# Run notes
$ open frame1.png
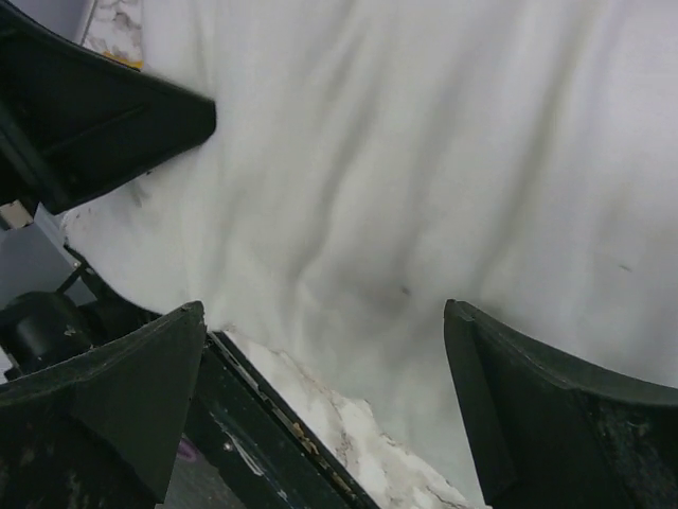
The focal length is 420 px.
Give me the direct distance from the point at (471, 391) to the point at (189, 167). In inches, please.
6.9

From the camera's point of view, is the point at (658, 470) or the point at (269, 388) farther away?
point at (269, 388)

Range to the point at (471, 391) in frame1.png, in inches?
4.7

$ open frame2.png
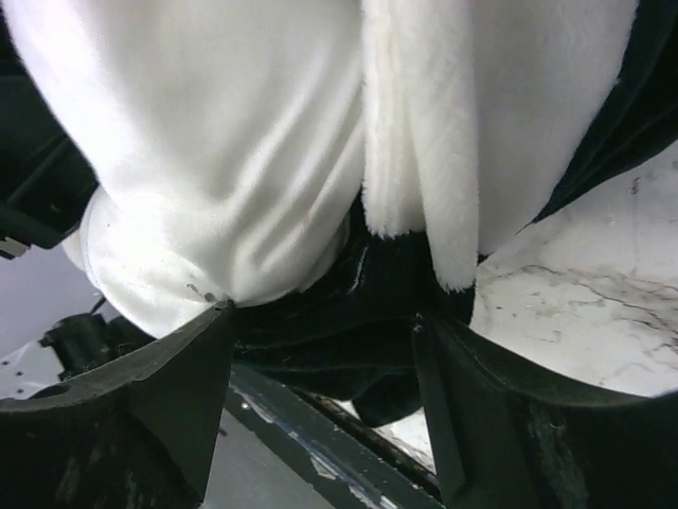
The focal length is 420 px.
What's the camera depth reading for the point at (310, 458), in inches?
17.5

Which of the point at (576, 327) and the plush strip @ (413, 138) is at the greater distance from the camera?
point at (576, 327)

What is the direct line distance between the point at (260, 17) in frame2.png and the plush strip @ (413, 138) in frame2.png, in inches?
1.7

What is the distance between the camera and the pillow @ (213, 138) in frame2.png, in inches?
4.1

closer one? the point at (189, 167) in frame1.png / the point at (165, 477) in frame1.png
point at (165, 477) in frame1.png

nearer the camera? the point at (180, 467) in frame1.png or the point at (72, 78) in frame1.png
point at (72, 78) in frame1.png

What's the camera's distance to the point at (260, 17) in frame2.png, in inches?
3.5

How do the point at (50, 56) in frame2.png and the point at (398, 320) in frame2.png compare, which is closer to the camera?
point at (50, 56) in frame2.png

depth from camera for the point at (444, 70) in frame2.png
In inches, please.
3.3

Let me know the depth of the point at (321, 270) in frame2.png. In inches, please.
5.2

